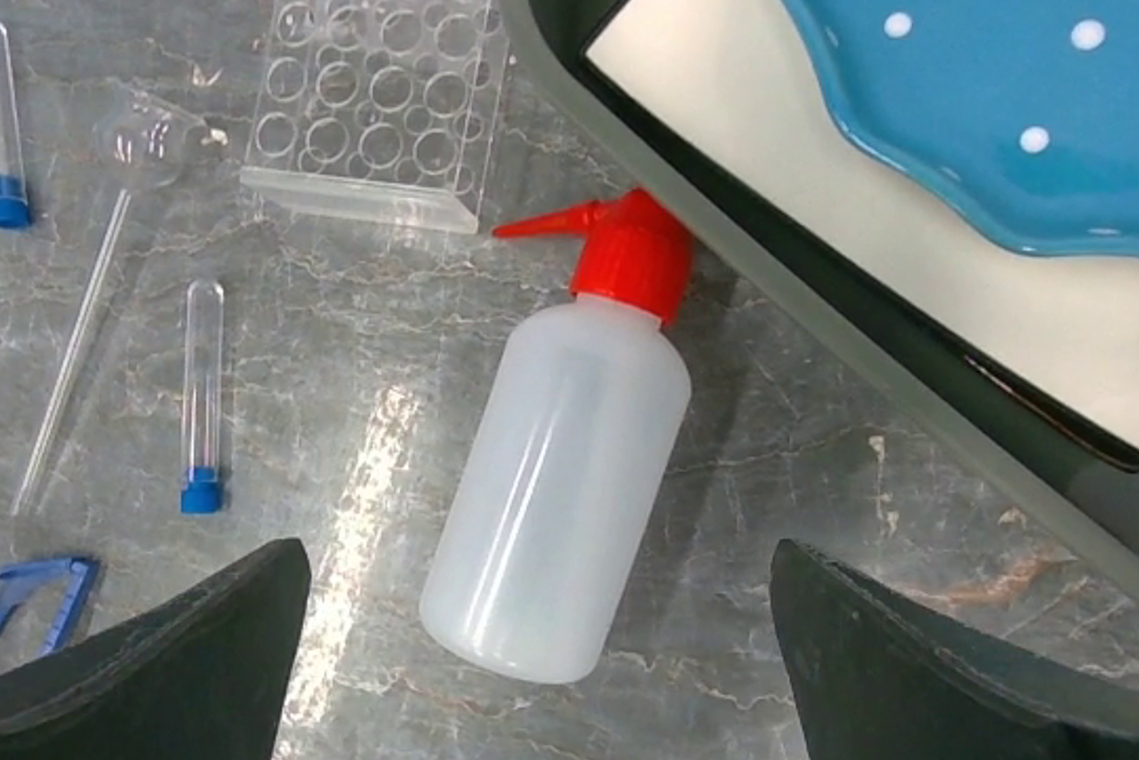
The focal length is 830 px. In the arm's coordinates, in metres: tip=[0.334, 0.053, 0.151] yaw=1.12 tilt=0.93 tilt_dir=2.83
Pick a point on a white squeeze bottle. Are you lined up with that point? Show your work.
White squeeze bottle: at (563, 487)
Going straight down, the gripper lands at: (595, 535)
Gap right in the image ≈ -0.009 m
Gap up in the image ≈ 0.014 m
Image right, in the arm's axes = (cos(yaw), sin(yaw)) = (cos(1.12), sin(1.12)) = (0.436, 0.900)
Image up, in the arm's axes = (-sin(yaw), cos(yaw)) = (-0.900, 0.436)
Move = gap right × image right + gap up × image up = -0.009 × (0.436, 0.900) + 0.014 × (-0.900, 0.436) = (-0.017, -0.002) m
Target = tip + move = (0.334, 0.053) + (-0.017, -0.002) = (0.317, 0.051) m
Distance to move = √((-0.017)² + (-0.002)²) = 0.017 m
Lined up (within 0.02 m)? 0.017 < 0.02, so yes
